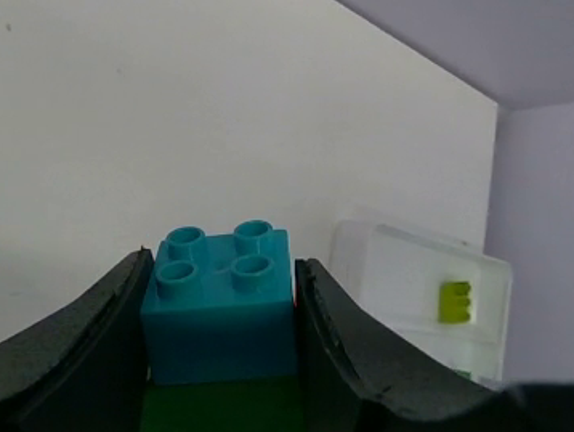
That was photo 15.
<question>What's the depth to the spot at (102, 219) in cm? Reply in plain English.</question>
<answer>The spot at (102, 219) sits about 43.3 centimetres away.</answer>
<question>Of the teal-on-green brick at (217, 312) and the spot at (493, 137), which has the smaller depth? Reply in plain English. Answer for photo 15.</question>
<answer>That's the teal-on-green brick at (217, 312).</answer>
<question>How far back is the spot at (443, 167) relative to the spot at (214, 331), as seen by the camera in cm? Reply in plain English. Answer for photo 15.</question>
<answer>Just about 59.9 centimetres.</answer>
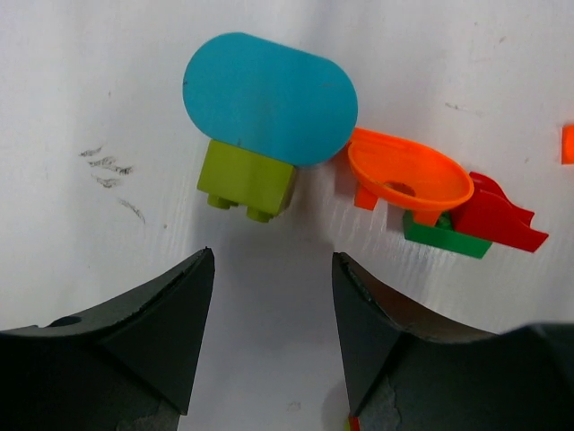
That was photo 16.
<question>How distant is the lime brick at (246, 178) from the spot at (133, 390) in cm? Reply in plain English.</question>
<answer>~7.4 centimetres</answer>
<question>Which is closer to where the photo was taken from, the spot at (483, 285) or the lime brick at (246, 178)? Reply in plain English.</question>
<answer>Should be the lime brick at (246, 178).</answer>
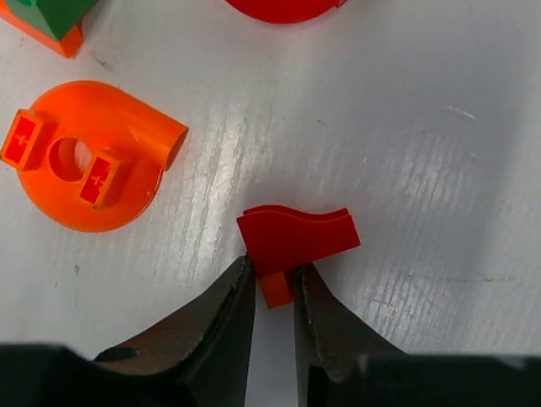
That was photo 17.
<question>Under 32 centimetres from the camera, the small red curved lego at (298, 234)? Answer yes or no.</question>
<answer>Yes</answer>
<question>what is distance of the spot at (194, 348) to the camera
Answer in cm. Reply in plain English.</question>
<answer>Somewhere near 8.3 centimetres.</answer>
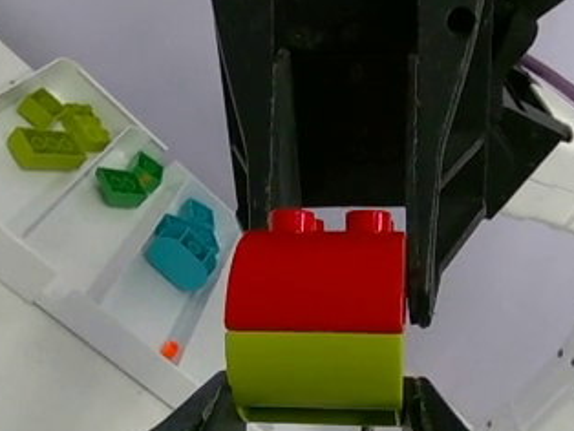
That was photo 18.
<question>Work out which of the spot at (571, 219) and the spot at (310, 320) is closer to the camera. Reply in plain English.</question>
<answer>Pretty sure it's the spot at (310, 320).</answer>
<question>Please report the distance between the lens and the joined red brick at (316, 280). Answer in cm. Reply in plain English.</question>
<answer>Somewhere near 12.6 centimetres.</answer>
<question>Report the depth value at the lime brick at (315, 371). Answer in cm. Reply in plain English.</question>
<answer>About 12.3 centimetres from the camera.</answer>
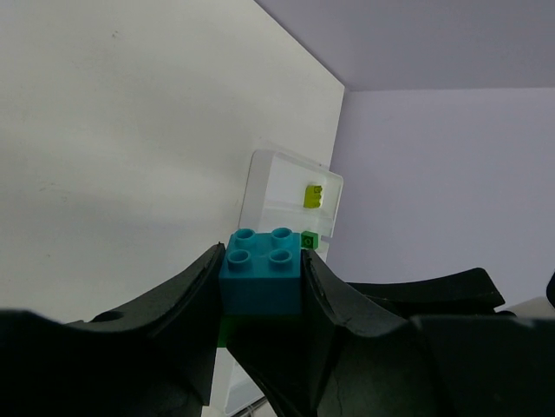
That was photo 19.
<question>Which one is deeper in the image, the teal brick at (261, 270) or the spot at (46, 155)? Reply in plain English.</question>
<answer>Farther: the spot at (46, 155)</answer>
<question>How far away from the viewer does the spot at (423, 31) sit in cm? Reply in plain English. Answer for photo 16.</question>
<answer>It's 14.4 centimetres away.</answer>
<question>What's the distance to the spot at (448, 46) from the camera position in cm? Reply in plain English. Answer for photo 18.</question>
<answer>The camera is 18.6 centimetres from the spot at (448, 46).</answer>
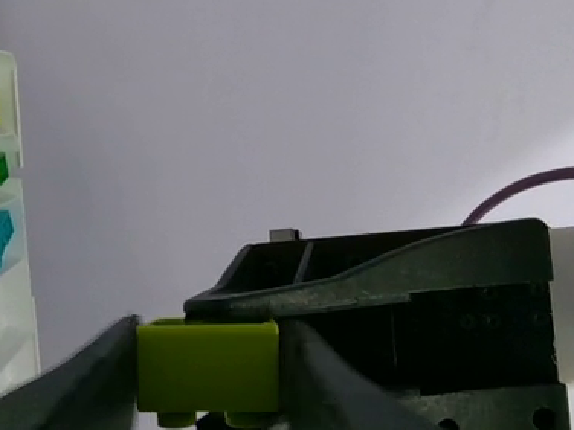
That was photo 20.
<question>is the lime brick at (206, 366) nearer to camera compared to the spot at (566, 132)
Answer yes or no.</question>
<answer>Yes</answer>
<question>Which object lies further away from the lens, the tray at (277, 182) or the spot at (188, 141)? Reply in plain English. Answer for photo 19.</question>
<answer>The tray at (277, 182).</answer>
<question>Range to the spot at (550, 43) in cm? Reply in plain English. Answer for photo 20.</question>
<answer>Its depth is about 80.1 centimetres.</answer>
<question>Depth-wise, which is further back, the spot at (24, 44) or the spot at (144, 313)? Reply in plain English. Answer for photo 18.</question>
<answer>The spot at (24, 44) is the more distant one.</answer>
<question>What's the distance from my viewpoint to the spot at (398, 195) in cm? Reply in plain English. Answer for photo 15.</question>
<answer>About 66.9 centimetres from the camera.</answer>
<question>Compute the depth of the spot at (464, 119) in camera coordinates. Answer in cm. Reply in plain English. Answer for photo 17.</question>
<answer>I'd estimate 14.1 centimetres.</answer>
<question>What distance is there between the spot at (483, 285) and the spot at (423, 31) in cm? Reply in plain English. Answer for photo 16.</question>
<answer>roughly 11.1 centimetres</answer>
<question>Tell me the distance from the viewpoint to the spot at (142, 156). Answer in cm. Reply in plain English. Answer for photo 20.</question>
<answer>The spot at (142, 156) sits about 77.9 centimetres away.</answer>
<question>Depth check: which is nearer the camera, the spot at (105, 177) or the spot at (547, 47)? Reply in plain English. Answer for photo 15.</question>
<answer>Going with the spot at (105, 177).</answer>
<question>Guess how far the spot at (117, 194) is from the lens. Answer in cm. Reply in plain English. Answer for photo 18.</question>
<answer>Maybe 70.7 centimetres.</answer>
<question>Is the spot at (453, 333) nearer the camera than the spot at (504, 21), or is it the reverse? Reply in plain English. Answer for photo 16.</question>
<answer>The spot at (453, 333) is nearer the lens.</answer>
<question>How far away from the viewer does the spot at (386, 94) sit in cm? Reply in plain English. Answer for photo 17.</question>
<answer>Estimated at 14.1 centimetres.</answer>
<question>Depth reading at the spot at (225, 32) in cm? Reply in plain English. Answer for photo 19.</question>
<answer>45.7 centimetres, roughly.</answer>
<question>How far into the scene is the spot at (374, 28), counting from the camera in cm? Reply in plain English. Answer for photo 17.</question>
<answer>Roughly 13.9 centimetres from the viewpoint.</answer>
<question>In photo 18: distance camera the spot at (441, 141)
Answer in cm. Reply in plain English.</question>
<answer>17.7 centimetres or so.</answer>
